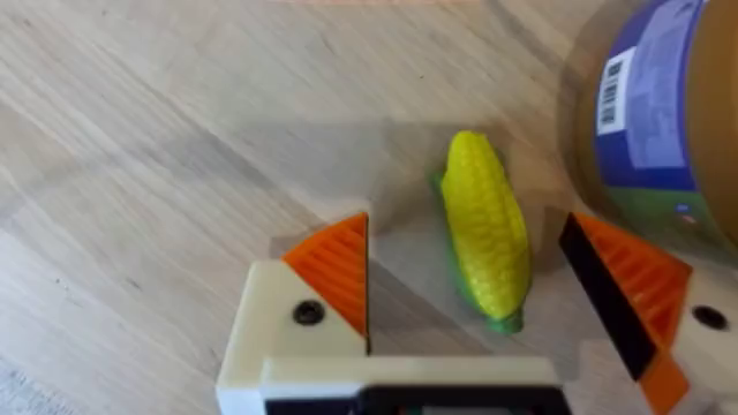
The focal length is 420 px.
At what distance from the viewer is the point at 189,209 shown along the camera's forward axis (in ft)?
0.659

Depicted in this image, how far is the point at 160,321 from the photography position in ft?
0.659

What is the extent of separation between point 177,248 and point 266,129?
0.071m

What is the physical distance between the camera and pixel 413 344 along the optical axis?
212mm

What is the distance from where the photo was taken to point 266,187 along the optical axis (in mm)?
204

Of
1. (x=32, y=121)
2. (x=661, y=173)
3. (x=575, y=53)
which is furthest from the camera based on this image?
(x=575, y=53)

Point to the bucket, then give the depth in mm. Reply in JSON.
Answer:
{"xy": [669, 103], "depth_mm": 139}

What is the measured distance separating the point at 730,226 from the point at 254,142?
0.617 feet

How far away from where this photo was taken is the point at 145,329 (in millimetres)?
200

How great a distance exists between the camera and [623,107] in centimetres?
16.4

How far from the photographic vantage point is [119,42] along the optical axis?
196 mm

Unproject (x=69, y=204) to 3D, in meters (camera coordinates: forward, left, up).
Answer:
(0.196, 0.138, 0.003)

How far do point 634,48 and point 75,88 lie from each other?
24.2cm

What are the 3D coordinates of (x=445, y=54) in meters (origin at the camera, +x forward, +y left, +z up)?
(0.209, -0.040, 0.078)

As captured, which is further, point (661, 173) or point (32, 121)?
point (32, 121)

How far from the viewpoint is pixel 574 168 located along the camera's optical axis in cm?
21.7

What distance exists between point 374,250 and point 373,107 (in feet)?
0.232

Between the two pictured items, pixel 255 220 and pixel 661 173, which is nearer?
pixel 661 173
